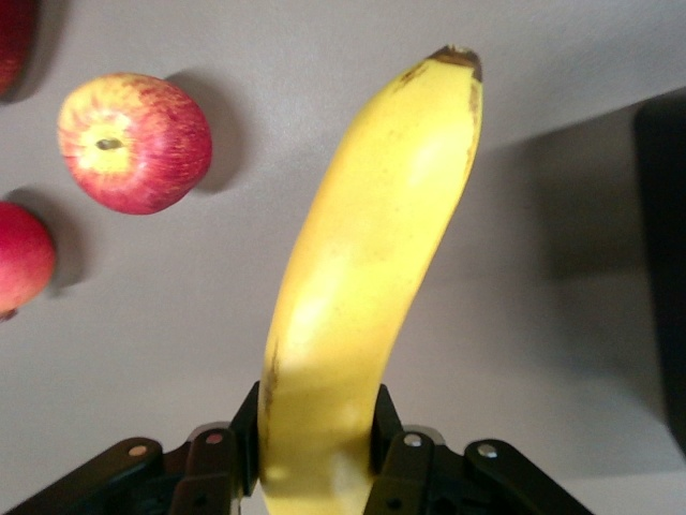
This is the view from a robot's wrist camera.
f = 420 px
* **how much farther the point at (640, 138) is than the banana at (364, 269) (millimeters):** 115
* **how much farther the point at (104, 330) is than the point at (612, 457) (millimeters):** 45
* **how much farther the point at (582, 458) is than the point at (457, 249) (millimeters):** 41
* **how much farther the point at (586, 47) is than the point at (332, 417) (millimeters):** 92
* **direct distance the point at (104, 330)–the banana at (364, 269) (millimeters):** 317
* **d(the point at (582, 458), the point at (640, 138)) (millimeters):** 225
* **the point at (457, 249)–the point at (332, 417) distance (millimeters):** 169
